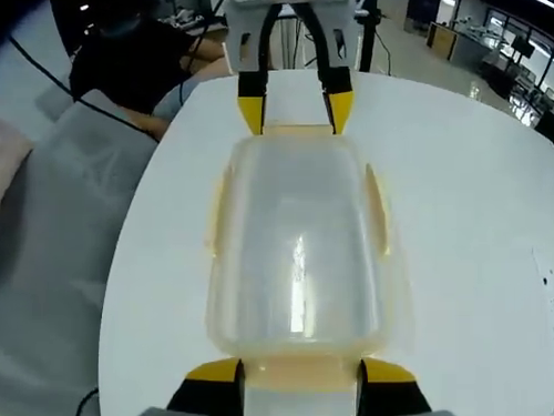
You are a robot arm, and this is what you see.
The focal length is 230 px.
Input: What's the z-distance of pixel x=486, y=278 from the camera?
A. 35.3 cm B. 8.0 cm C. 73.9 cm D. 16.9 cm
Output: D
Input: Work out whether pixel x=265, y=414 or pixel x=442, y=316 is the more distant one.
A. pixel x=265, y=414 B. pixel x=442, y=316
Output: B
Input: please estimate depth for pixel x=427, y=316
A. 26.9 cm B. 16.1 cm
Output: B
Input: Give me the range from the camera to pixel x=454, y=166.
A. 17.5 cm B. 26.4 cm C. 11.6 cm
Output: B
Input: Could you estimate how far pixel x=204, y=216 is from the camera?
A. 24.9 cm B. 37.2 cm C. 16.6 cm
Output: A
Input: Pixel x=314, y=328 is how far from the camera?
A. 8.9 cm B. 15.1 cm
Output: B
